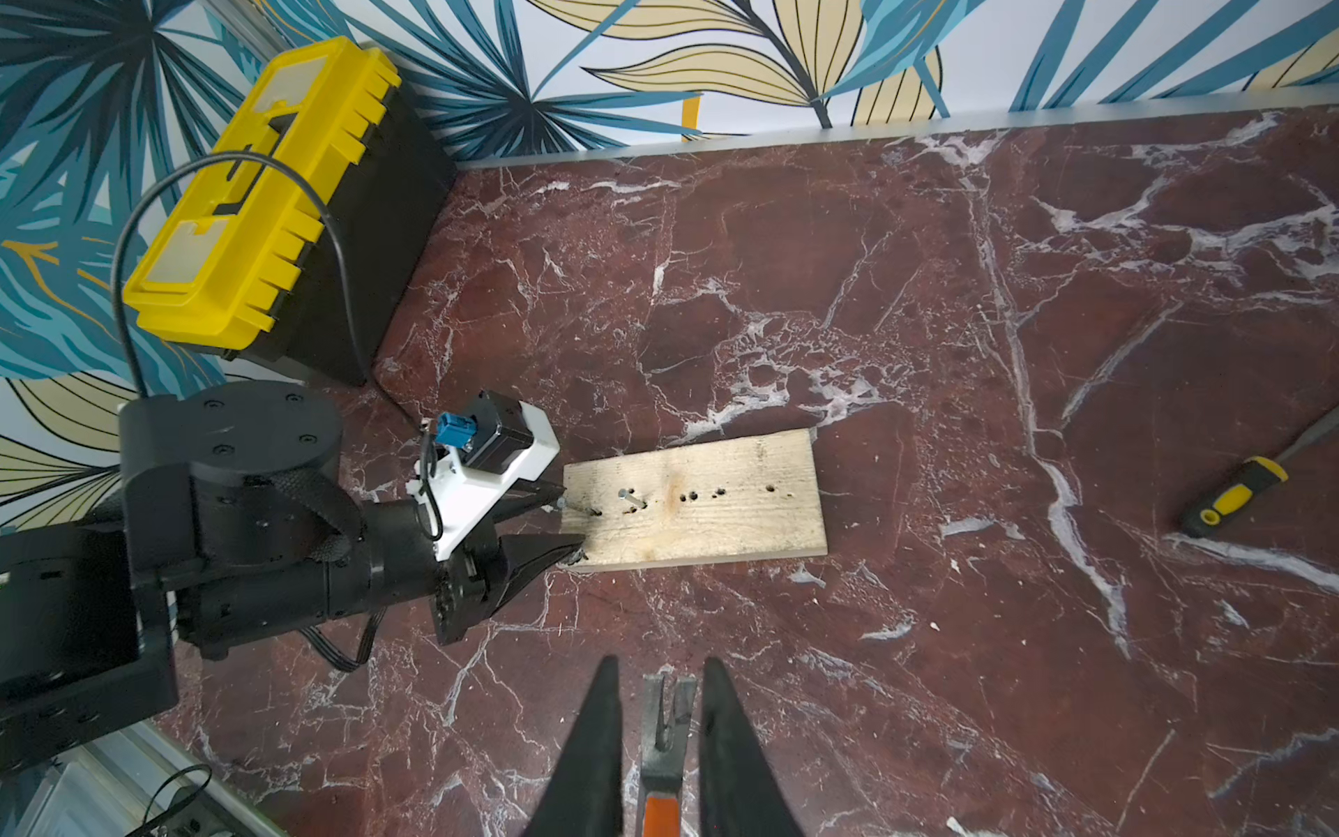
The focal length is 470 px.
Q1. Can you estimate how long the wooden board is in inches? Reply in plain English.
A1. The actual length of the wooden board is close to 7.8 in.

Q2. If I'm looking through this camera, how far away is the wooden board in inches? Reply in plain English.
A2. The wooden board appears at a camera distance of 13.2 in.

